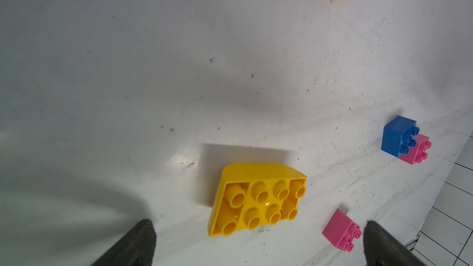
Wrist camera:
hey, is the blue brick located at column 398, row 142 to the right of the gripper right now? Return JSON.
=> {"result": true}
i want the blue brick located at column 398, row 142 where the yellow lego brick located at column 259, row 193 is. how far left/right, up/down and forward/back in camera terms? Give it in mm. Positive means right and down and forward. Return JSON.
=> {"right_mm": -152, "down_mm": 18, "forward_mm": -99}
